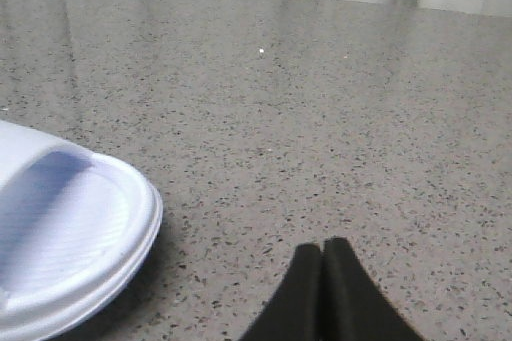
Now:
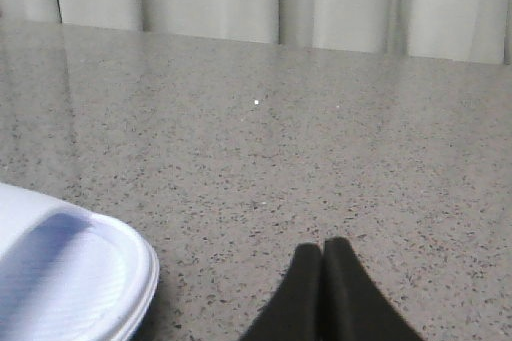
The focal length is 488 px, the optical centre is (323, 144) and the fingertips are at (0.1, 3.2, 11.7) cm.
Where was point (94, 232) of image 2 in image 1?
[96, 172]
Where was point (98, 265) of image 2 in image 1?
[100, 204]
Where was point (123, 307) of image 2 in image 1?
[125, 246]
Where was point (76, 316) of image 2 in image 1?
[77, 253]
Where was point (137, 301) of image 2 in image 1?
[139, 241]
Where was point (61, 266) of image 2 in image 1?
[62, 204]
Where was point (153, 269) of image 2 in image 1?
[156, 211]
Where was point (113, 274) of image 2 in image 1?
[115, 213]
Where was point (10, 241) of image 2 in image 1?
[9, 177]
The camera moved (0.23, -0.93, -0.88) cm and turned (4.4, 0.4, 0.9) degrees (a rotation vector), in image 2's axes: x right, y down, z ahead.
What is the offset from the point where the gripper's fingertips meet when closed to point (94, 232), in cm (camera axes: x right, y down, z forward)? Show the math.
Same point in image 1: (96, 172)
Lens distortion: small
Without the rotation = (96, 172) rotated by (-4.4, -0.4, -0.9) degrees = (91, 214)
Shift in y = 214 - 232 = -18 px
Pixels from centre = 214 - 144 = 70 px
Depth = (focal length * move down - pixels from centre * move ahead) / shift = (488 * (-0.93) - 70 * (-0.88)) / (-18) = (-453.84 - (-61.6)) / (-18) = -392.24 / (-18) = 21.8 cm
Right of the camera = (x - centre x) * depth / focal length = (94 - 323) * 21.8 / 488 = -10.2 cm
Down from the camera = (y - centre y) * depth / focal length = (232 - 144) * 21.8 / 488 = 3.9 cm
From the fingertips = (right, down, depth) - fingertips = (-10.2, 3.9, 21.8) - (0.1, 3.2, 11.7) = (-10.3, 0.7, 10.1) cm
Between the fingers? no
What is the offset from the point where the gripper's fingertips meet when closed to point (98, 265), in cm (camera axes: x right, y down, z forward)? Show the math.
Same point in image 1: (100, 204)
Lens distortion: small
Without the rotation = (100, 204) rotated by (-4.4, -0.4, -0.9) degrees = (94, 246)
Shift in y = 246 - 265 = -19 px
Pixels from centre = 246 - 144 = 102 px
Depth = (focal length * move down - pixels from centre * move ahead) / shift = (488 * (-0.93) - 102 * (-0.88)) / (-19) = (-453.84 - (-89.76)) / (-19) = -364.08 / (-19) = 19.2 cm
Right of the camera = (x - centre x) * depth / focal length = (98 - 323) * 19.2 / 488 = -8.9 cm
Down from the camera = (y - centre y) * depth / focal length = (265 - 144) * 19.2 / 488 = 4.8 cm
From the fingertips = (right, down, depth) - fingertips = (-8.9, 4.8, 19.2) - (0.1, 3.2, 11.7) = (-9.0, 1.6, 7.5) cm
Between the fingers? no
